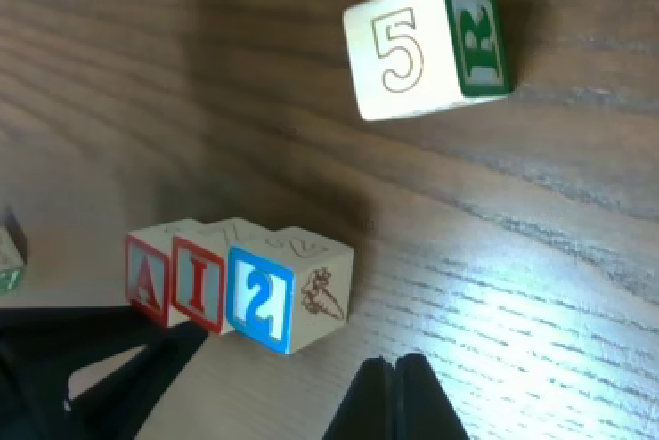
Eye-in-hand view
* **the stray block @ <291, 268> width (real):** 1.6 in
